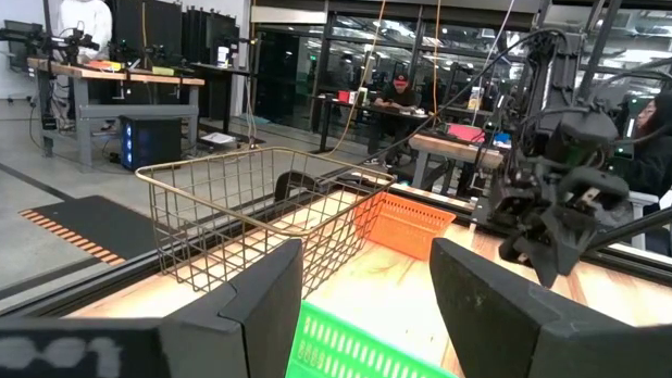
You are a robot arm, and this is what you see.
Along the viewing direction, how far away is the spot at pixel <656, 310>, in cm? 51.1cm.
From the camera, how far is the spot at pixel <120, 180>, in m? 2.945m.
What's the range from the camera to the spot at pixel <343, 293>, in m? 0.431m.
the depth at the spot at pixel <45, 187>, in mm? 2593mm.
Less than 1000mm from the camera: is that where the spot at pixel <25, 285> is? No.
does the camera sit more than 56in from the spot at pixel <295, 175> No.
